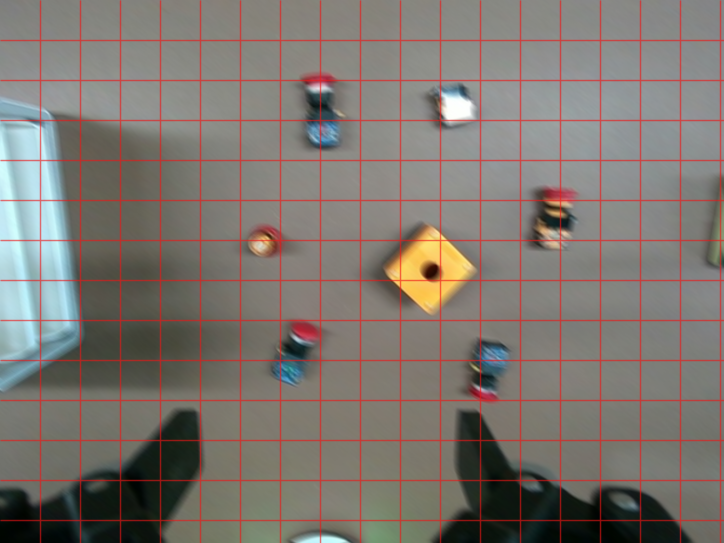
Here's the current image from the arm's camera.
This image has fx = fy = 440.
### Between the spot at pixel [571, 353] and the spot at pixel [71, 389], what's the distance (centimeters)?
Roughly 69.2 cm in a straight line.

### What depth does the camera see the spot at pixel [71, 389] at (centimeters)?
The camera is 58.9 cm from the spot at pixel [71, 389].

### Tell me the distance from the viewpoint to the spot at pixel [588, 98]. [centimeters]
Estimated at 54.1 cm.

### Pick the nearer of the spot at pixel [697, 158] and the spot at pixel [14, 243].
Going with the spot at pixel [14, 243].

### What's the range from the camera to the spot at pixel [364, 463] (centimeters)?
The spot at pixel [364, 463] sits about 63.8 cm away.

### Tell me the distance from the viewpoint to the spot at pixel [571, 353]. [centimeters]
The depth is 61.7 cm.

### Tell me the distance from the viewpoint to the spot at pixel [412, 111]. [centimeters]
Maybe 53.3 cm.

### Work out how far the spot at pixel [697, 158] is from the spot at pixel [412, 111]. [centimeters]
Around 37.9 cm, point to point.

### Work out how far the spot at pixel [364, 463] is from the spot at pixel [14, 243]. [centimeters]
approx 51.3 cm

